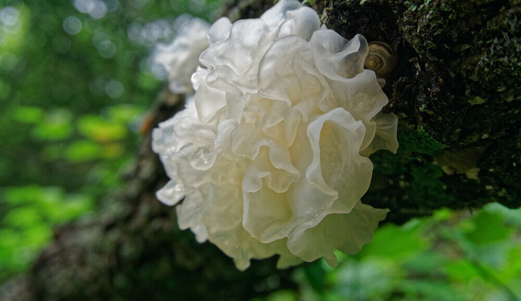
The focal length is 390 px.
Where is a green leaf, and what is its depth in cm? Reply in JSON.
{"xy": [82, 151], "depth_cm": 49.0}
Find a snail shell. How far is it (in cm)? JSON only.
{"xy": [381, 58], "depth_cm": 16.1}
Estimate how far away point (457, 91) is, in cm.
15.4
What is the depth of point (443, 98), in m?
0.15
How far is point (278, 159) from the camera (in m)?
0.15
